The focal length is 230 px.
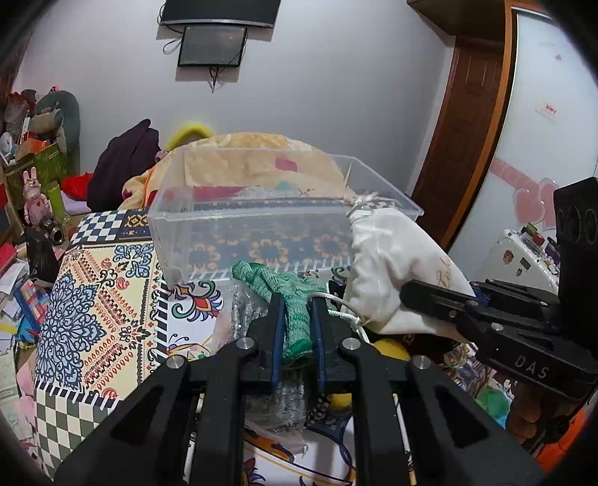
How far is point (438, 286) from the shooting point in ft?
0.397

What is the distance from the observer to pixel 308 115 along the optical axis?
151.6 centimetres

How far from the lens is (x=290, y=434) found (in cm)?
8.4

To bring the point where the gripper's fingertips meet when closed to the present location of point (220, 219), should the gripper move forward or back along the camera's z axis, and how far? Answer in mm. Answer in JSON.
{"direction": "forward", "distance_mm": 24}

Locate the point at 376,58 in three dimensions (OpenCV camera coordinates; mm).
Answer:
(614, -1462, 1334)

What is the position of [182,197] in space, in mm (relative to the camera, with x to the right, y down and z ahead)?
(-139, -52, 244)

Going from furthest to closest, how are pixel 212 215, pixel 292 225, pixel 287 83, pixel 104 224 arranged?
pixel 287 83 > pixel 104 224 > pixel 292 225 > pixel 212 215

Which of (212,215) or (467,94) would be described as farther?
(467,94)

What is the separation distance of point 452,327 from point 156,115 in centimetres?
169.0

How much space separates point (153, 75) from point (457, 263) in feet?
7.569

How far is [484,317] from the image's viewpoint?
8.4cm

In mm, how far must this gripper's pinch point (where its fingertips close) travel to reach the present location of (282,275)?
22

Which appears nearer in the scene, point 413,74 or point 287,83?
point 287,83

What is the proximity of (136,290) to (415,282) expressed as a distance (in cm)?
22.6

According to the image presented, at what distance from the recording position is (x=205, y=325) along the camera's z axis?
0.162 meters

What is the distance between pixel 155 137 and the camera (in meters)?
0.735

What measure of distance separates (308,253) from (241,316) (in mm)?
102

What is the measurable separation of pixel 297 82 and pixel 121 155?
1.248m

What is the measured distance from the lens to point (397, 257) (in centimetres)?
14.1

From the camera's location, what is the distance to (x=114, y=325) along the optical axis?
5.31 inches

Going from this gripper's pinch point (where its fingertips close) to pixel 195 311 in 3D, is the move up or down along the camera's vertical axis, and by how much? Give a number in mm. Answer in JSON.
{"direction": "down", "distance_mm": 23}

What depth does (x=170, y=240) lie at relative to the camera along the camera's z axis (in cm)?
15.0

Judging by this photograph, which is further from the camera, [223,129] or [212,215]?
[223,129]

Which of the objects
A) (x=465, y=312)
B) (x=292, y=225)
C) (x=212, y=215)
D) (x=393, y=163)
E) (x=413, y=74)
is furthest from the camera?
(x=393, y=163)

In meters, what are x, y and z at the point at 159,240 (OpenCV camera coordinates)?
(-0.102, -0.001, 0.146)

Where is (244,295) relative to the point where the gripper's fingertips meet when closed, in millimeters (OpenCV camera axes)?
(-34, -2, 7)

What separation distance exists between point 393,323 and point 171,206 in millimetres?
199
